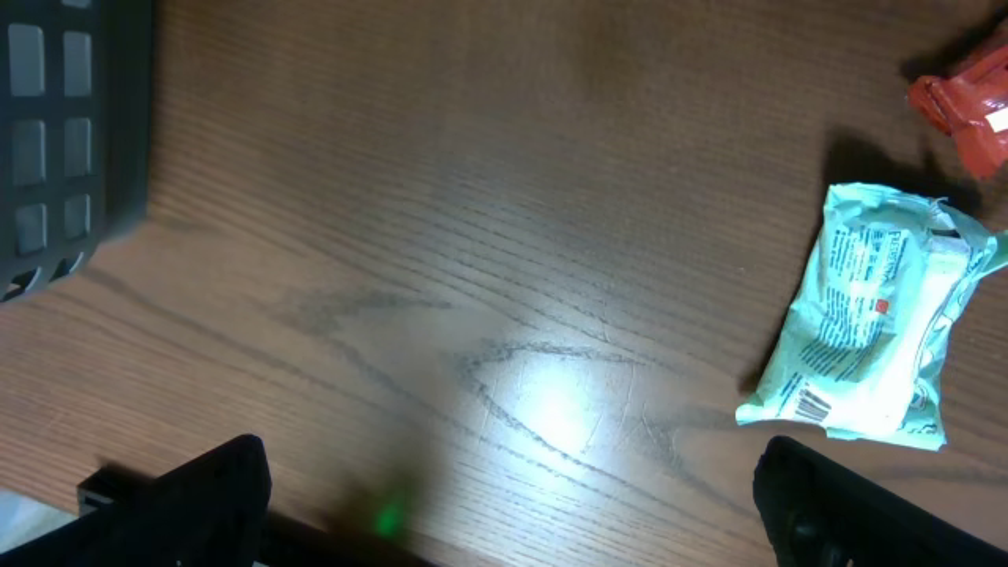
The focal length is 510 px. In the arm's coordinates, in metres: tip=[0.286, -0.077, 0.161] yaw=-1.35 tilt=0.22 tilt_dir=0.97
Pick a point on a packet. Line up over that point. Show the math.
Packet: pixel (904, 252)
Spot straight below the gripper: (558, 252)
Gap right in the picture ≈ 0.134 m
Gap up in the picture ≈ 0.018 m
Picture right, in the arm's axes = (cos(yaw), sin(yaw)) = (cos(-1.35), sin(-1.35)) = (0.219, -0.976)
Picture up, in the arm's axes = (-sin(yaw), cos(yaw)) = (0.976, 0.219)
Move = gap right × picture right + gap up × picture up = 0.134 × (0.219, -0.976) + 0.018 × (0.976, 0.219) = (0.047, -0.127) m
Target = tip + move = (0.286, -0.077) + (0.047, -0.127) = (0.333, -0.204) m
Length of the move = √(0.047² + (-0.127)²) = 0.135 m
Lined up before the move (within 0.02 m)? 0.135 ≥ 0.02, so no
